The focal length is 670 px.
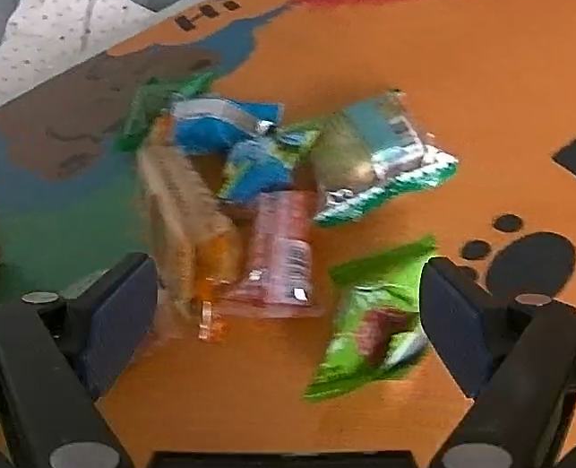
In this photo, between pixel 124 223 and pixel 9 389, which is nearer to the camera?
pixel 9 389

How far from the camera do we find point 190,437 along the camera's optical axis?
0.232 m

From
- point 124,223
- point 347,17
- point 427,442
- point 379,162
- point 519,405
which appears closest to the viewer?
point 519,405

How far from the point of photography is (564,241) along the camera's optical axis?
23.7 centimetres

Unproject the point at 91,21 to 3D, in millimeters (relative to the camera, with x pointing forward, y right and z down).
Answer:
(1005, -317, -334)

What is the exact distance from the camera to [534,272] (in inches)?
9.16

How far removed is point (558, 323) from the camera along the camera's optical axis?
0.295 feet

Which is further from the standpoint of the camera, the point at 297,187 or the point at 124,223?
the point at 124,223

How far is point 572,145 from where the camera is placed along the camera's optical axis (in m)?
0.270

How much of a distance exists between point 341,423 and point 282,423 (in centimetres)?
2.1

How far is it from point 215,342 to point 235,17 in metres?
0.312

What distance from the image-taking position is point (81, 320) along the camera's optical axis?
0.098 m

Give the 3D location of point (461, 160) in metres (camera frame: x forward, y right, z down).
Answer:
(0.291, 0.077, -0.031)

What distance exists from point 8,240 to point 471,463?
356 mm

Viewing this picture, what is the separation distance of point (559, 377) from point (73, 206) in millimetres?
335

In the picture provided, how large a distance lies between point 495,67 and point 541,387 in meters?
0.287

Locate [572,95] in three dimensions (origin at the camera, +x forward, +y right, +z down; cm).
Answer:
(29.3, 13.5, -6.1)

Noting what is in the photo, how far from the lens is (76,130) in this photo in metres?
0.443

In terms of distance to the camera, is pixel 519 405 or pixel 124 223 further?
pixel 124 223

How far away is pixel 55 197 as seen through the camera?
38.6 cm

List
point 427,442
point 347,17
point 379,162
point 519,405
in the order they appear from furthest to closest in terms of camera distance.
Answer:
1. point 347,17
2. point 379,162
3. point 427,442
4. point 519,405

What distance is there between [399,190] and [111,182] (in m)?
0.179

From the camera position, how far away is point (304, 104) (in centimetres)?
36.7
